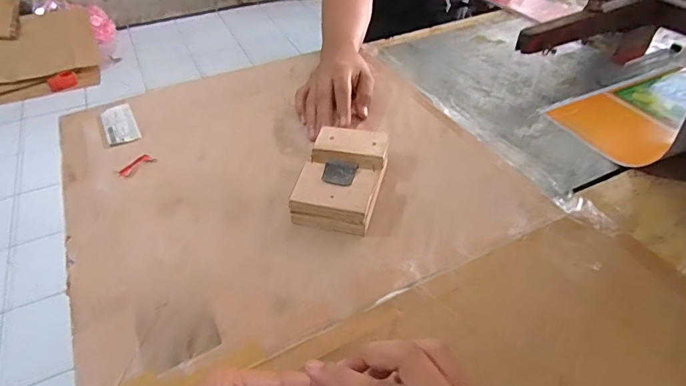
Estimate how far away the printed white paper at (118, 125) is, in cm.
59.2
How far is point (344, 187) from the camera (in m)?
0.450
